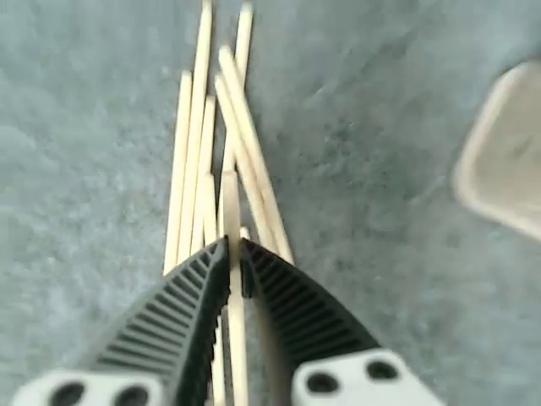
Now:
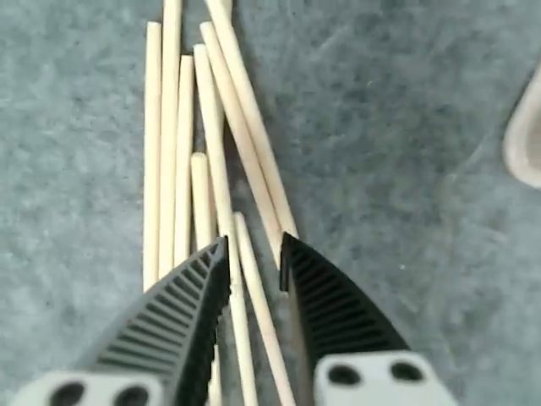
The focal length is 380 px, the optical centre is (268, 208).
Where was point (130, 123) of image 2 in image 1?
[161, 152]
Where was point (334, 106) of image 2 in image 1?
[322, 143]
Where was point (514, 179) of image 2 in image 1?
[464, 206]
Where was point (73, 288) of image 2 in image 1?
[101, 287]
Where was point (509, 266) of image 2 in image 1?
[466, 279]
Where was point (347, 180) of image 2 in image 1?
[331, 202]
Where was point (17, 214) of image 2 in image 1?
[61, 222]
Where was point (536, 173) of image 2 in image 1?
[483, 202]
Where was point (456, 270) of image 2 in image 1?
[421, 281]
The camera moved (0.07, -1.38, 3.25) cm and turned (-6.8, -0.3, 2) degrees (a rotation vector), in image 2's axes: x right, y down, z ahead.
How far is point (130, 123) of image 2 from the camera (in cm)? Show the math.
In image 1: (161, 152)
Lens distortion: small
Corrected for the turn = (161, 152) rotated by (6.8, 0.3, -2) degrees = (158, 109)
Parallax in x = 158 − 130 = 28 px
Pixels from centre = 158 − 268 = -110 px
Depth = (focal length × move right − pixels from centre × move ahead) ÷ parallax = (380 × 0.07 − (-110) × 3.25) ÷ 28 = (26.6 − (-357.5)) ÷ 28 = 384.1 ÷ 28 = 13.7 cm
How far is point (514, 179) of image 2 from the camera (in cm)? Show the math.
In image 1: (464, 206)
Lens distortion: small
Corrected for the turn = (464, 206) rotated by (6.8, 0.3, -2) degrees = (467, 154)
Parallax in x = 467 − 514 = -47 px
Pixels from centre = 467 − 268 = 199 px
Depth = (focal length × move right − pixels from centre × move ahead) ÷ parallax = (380 × 0.07 − 199 × 3.25) ÷ (-47) = (26.6 − 646.75) ÷ (-47) = -620.15 ÷ (-47) = 13.2 cm
